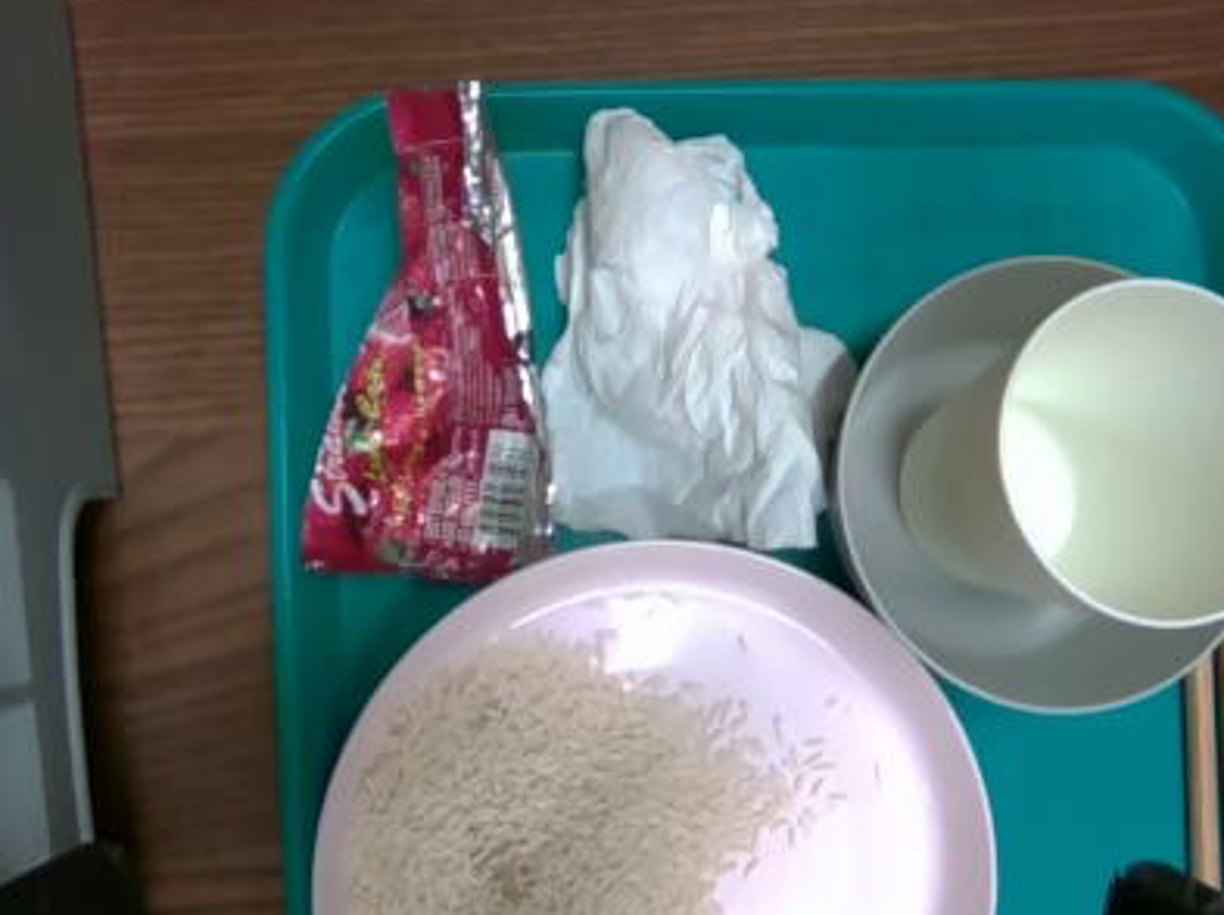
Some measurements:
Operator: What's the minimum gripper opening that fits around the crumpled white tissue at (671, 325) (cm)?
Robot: Approximately 8.1 cm.
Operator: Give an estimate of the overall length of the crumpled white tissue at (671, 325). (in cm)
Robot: It's about 11.4 cm long.
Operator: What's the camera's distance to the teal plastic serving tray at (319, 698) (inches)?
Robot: I'd say 11.1 in.
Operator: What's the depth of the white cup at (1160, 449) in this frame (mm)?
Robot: The camera is 259 mm from the white cup at (1160, 449).
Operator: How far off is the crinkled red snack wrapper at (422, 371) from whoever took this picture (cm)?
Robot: The camera is 28.8 cm from the crinkled red snack wrapper at (422, 371).
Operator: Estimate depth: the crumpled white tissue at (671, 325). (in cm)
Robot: About 27.7 cm.
